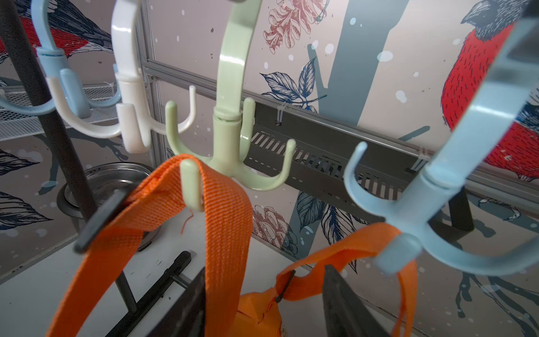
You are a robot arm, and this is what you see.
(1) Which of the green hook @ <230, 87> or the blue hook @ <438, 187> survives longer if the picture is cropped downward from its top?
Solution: the blue hook
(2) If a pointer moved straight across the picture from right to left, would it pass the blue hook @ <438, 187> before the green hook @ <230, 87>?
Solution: yes
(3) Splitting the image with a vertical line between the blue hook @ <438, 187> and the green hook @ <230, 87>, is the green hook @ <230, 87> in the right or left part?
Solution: left
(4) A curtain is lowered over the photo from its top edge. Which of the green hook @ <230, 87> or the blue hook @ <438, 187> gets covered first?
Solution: the green hook
